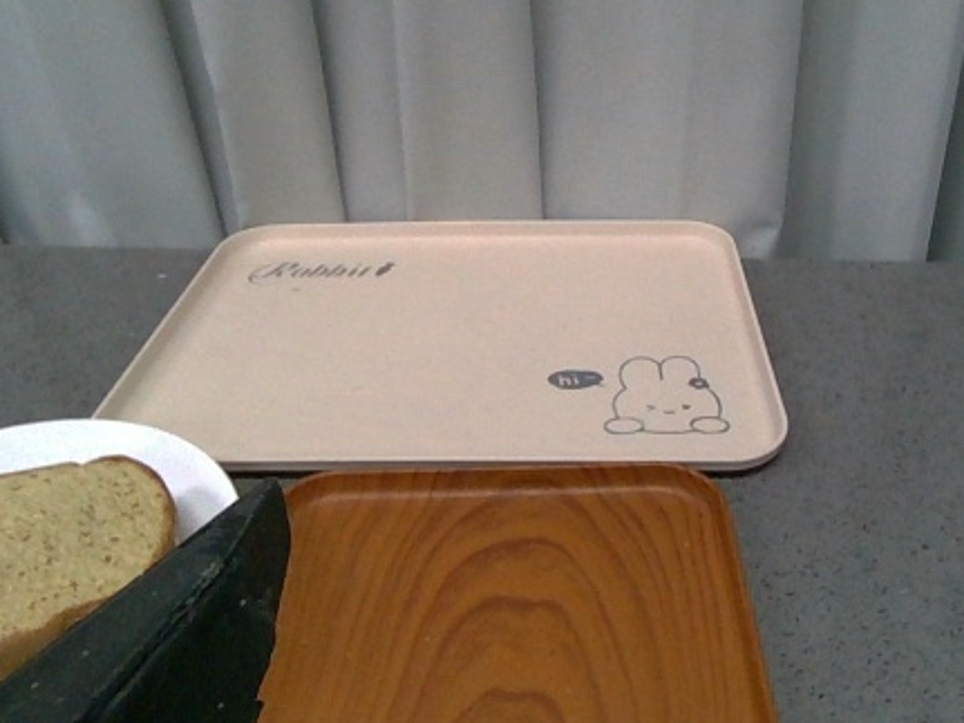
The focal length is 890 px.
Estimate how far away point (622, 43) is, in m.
0.59
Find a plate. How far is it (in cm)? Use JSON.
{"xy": [197, 482], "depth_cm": 41.3}
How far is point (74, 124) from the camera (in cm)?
63.1
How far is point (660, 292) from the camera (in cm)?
61.1
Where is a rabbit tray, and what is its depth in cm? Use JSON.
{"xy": [506, 341], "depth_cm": 56.4}
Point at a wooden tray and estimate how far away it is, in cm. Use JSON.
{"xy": [515, 643], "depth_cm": 36.9}
